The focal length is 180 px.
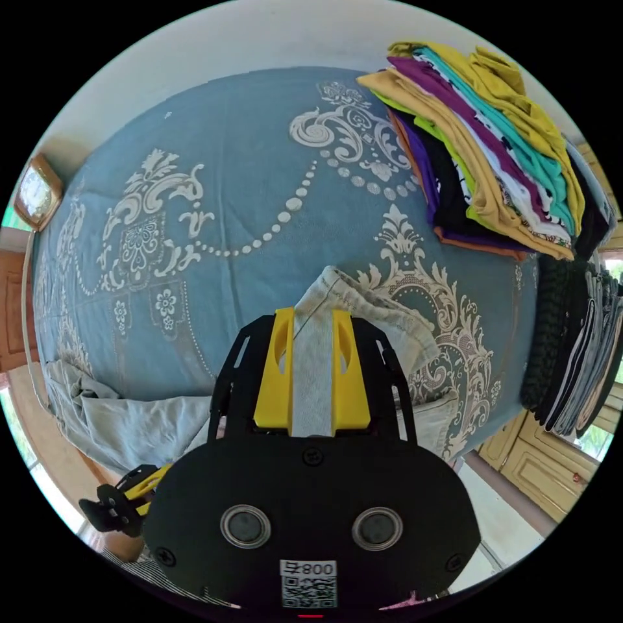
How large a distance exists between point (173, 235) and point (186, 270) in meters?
0.062

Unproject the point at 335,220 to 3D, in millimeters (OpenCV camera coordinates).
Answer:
(30, -124, 212)

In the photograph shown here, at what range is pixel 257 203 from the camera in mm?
205

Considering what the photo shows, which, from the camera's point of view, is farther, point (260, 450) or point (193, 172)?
point (193, 172)

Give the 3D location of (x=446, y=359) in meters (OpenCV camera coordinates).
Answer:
(0.209, 0.065, 0.232)

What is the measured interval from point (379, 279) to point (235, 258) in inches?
7.23

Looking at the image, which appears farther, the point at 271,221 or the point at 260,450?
the point at 271,221

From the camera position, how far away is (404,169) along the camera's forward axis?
0.210 metres

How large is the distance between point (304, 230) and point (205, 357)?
8.18 inches

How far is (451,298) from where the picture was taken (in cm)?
22.7

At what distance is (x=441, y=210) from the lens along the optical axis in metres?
0.166

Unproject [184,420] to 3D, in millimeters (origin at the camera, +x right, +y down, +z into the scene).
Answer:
(-182, 146, 195)

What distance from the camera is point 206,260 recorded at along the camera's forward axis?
0.205 m

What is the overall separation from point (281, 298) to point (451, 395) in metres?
0.307

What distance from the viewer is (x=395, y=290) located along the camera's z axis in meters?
0.220

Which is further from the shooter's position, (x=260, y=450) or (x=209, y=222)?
(x=209, y=222)

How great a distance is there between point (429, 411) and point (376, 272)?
0.222 meters

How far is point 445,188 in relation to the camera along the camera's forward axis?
154 mm

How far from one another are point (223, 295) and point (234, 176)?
0.571 ft

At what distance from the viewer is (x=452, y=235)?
197 mm

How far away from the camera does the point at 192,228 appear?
20.0 centimetres
